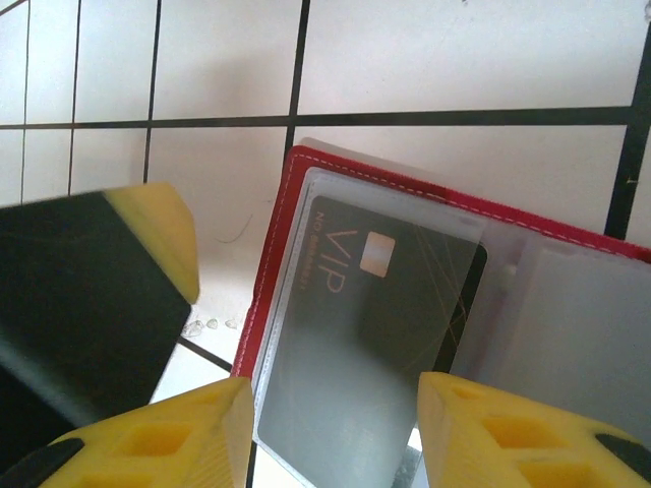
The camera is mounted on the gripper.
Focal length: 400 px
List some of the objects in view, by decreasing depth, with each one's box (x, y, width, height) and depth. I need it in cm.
1. red card holder: [232, 146, 419, 231]; 13.8 cm
2. gray VIP card: [257, 196, 229, 292]; 11.1 cm

